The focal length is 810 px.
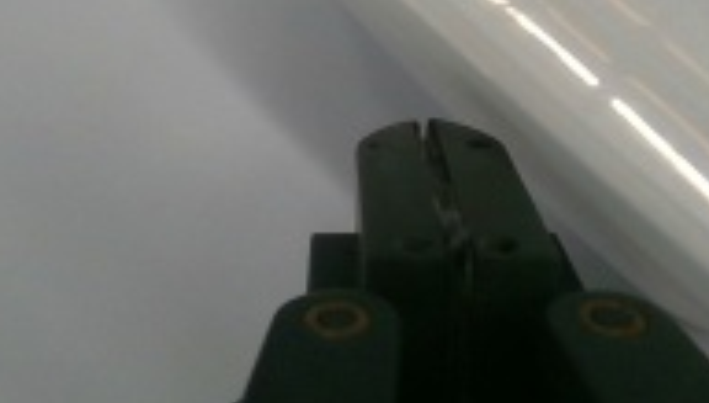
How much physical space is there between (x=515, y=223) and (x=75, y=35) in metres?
0.117

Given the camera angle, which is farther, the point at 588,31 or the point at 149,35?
the point at 149,35

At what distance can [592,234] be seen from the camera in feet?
0.450

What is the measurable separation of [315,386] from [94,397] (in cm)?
10.4

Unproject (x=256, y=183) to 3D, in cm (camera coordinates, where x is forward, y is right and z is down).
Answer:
(15.4, -1.9, -0.4)

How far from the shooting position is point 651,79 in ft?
0.449

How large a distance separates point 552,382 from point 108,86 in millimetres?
121

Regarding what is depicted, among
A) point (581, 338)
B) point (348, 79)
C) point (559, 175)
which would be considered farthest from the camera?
point (348, 79)

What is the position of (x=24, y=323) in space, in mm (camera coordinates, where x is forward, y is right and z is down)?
(158, -64, 23)

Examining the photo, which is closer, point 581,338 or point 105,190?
point 581,338

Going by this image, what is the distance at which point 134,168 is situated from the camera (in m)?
0.159

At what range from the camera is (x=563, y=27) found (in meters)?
0.143

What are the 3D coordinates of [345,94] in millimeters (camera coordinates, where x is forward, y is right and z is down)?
(154, -2, -21)

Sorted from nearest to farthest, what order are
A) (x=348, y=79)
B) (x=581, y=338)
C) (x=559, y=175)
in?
(x=581, y=338)
(x=559, y=175)
(x=348, y=79)

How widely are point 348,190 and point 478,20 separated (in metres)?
0.039

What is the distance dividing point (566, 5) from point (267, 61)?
58 mm

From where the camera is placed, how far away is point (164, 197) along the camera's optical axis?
15.7 cm

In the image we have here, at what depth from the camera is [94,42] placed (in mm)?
164

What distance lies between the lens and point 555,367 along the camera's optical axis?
6.9cm

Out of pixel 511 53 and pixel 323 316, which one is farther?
pixel 511 53

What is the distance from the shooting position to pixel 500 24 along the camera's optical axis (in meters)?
0.142

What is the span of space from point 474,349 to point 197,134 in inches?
3.73

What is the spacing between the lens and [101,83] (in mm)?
163
